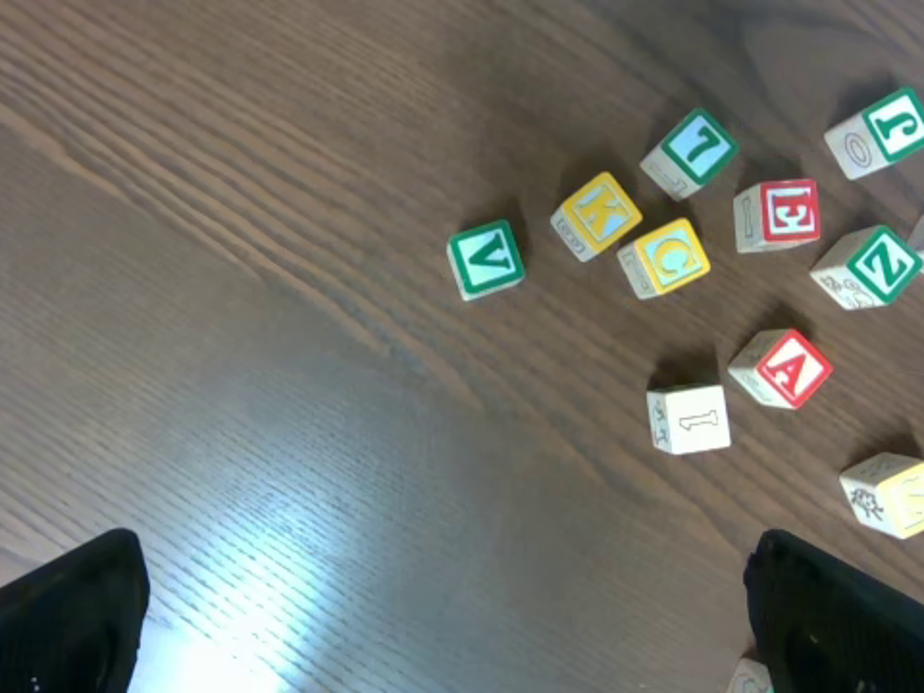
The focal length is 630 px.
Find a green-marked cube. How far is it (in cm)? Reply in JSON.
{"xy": [486, 262], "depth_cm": 30.2}
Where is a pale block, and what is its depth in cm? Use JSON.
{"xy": [688, 410], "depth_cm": 30.3}
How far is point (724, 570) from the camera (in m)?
0.333
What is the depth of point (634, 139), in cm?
33.6
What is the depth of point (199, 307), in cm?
33.0
